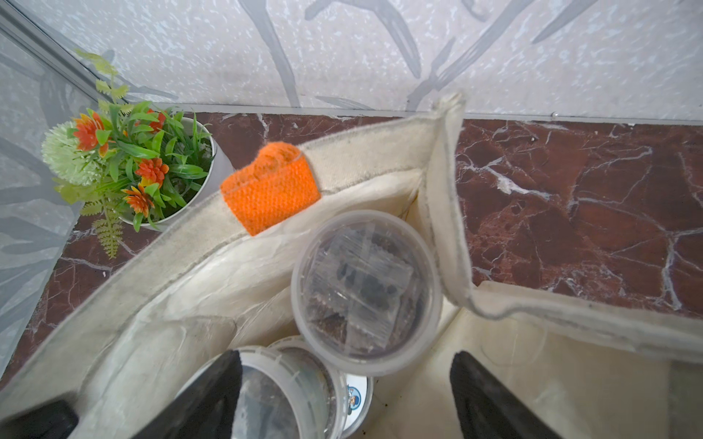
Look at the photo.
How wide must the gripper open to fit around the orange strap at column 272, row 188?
My estimate is 3.8cm.

